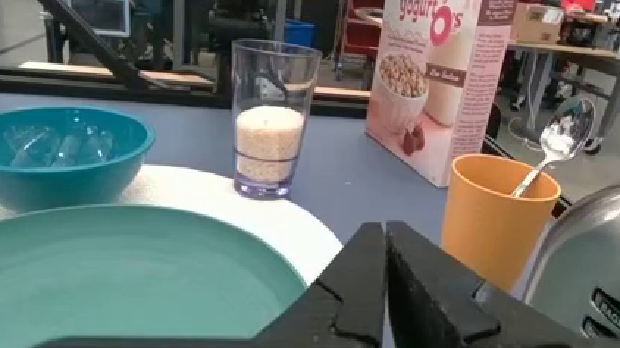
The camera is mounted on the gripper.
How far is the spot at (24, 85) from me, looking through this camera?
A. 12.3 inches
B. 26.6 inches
B.

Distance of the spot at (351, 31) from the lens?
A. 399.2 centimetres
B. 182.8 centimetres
A.

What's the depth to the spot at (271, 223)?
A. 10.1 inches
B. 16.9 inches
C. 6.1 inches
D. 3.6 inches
B.

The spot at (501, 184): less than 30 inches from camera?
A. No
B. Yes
B.

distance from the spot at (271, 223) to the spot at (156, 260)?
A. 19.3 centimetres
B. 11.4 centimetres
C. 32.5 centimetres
B.

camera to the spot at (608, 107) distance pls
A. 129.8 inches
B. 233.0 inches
A.

